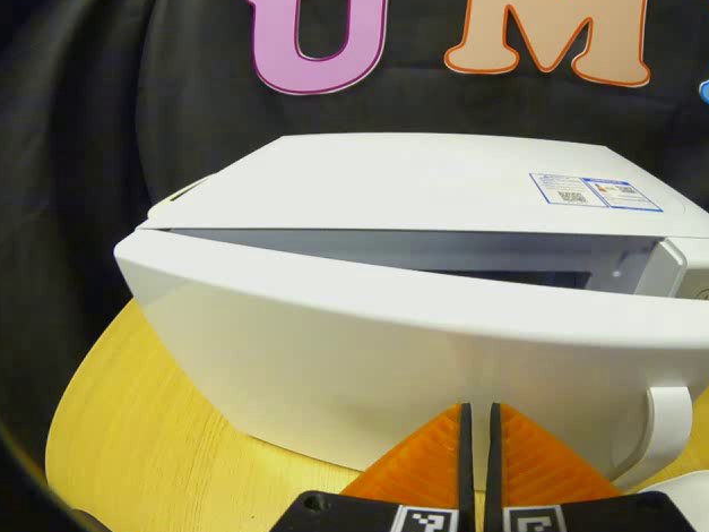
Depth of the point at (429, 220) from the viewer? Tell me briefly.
Depth: 177mm.
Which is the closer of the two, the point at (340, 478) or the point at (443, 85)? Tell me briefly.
The point at (340, 478) is the nearer one.
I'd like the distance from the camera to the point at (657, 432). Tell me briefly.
91mm or so.
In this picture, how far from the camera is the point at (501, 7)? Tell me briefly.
The camera is 381mm from the point at (501, 7).
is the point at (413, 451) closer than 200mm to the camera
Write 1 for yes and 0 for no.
1
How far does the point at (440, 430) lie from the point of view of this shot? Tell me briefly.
115mm from the camera.
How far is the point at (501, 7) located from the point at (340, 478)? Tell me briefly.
I'd say 697mm.
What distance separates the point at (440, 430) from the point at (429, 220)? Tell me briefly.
It comes to 113mm.
